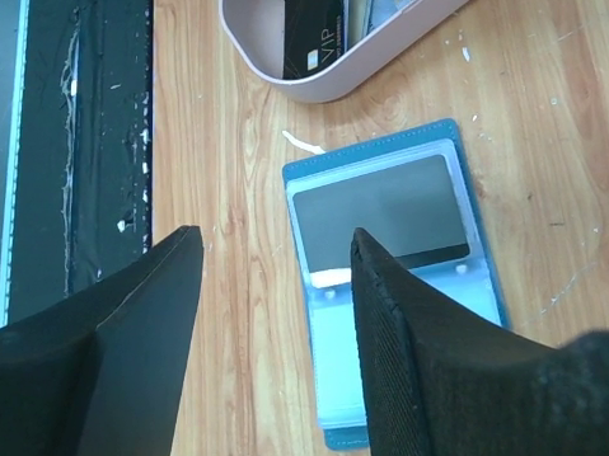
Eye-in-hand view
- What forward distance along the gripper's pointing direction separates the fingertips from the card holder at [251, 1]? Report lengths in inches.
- 9.0 in
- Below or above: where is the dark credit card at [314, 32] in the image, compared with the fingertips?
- above
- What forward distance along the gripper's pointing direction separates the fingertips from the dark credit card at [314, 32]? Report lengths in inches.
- 7.3 in
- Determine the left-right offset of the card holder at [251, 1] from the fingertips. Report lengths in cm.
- 2.2 cm to the left
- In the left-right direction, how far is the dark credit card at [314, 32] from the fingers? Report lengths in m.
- 0.018 m to the right
